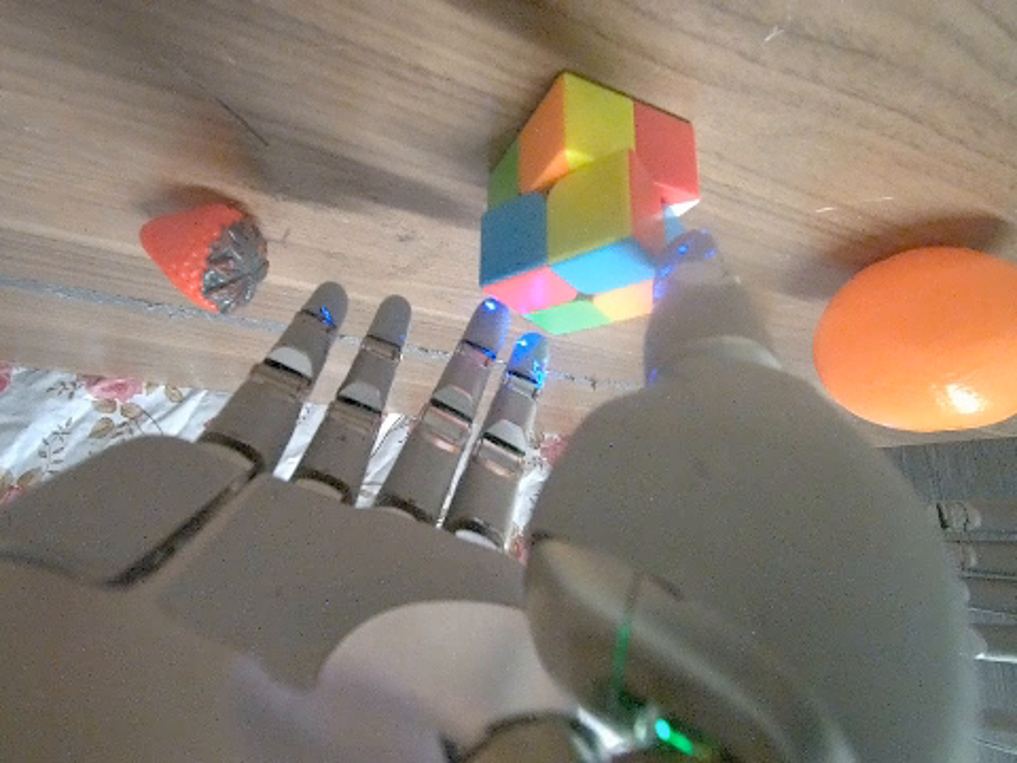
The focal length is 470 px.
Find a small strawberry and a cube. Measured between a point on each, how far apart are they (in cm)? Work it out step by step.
Small strawberry: pixel (204, 246), depth ≈ 18.3 cm
Cube: pixel (592, 202), depth ≈ 12.5 cm
Gap across the image ≈ 13.1 cm
Depth gap = 18.3 − 12.5 = 5.8 cm
Distance = √(gap across the image² + depth gap²) = √(13.1² + 5.8²) = 14.3 cm
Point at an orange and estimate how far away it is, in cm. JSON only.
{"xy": [941, 342], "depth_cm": 17.7}
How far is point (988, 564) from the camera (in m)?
0.287
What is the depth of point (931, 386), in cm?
18.3
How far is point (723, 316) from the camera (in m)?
0.083
